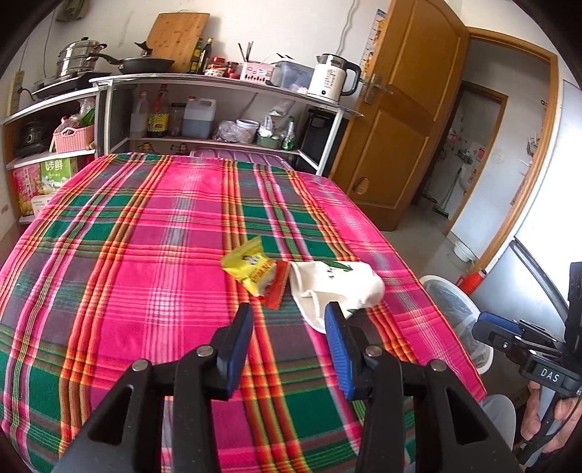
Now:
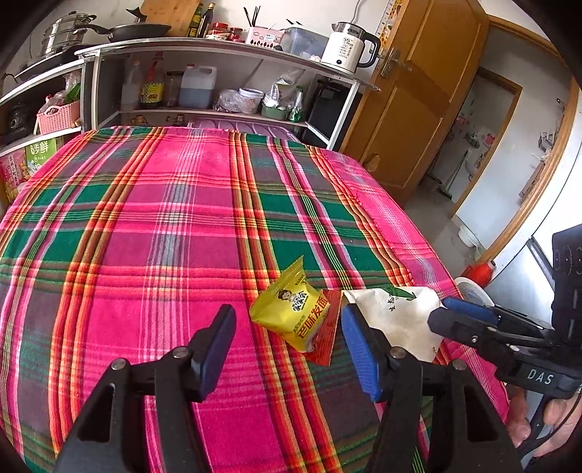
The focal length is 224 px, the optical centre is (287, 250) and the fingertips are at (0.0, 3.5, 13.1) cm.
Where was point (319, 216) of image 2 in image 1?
[287, 220]
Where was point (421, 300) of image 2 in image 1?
[358, 272]
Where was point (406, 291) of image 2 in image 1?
[343, 264]
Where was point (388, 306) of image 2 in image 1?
[327, 274]
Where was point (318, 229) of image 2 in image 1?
[284, 229]
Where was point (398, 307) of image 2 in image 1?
[337, 277]
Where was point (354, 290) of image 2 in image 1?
[300, 262]
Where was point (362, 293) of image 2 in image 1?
[305, 263]
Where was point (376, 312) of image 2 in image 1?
[317, 279]
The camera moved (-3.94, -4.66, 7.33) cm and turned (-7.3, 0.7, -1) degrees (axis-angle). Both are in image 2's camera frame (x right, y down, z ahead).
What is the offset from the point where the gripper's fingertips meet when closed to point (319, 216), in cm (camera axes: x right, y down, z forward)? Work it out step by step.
Same point in image 1: (287, 220)
Lens distortion: small
With the camera's turn undone = (287, 220) rotated by (7.3, -0.7, 1) degrees = (285, 190)
Parallax in x = 285 - 319 = -34 px
Pixels from centre = 285 - 287 = -2 px
Depth = (focal length * move right - pixels from centre * move ahead) / parallax = (224 * (-3.94) - (-2) * 7.33) / (-34) = (-882.56 - (-14.66)) / (-34) = -867.9 / (-34) = 25.5 cm
Right of the camera = (x - centre x) * depth / focal length = (319 - 287) * 25.5 / 224 = 3.6 cm
Down from the camera = (y - centre y) * depth / focal length = (216 - 250) * 25.5 / 224 = -3.9 cm
From the fingertips = (right, down, depth) - fingertips = (3.6, -3.9, 25.5) - (0.0, 3.5, 13.1) = (3.6, -7.4, 12.4) cm
Between the fingers? no
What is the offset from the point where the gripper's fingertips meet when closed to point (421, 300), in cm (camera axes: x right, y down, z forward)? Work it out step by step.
Same point in image 1: (358, 272)
Lens distortion: too large to triangulate
Depth: about 15.4 cm
Right of the camera: about 10.7 cm
Down from the camera: about 4.0 cm
From the fingertips = (right, down, depth) - fingertips = (10.7, 4.0, 15.4) - (0.0, 3.5, 13.1) = (10.7, 0.5, 2.3) cm
Between the fingers? no
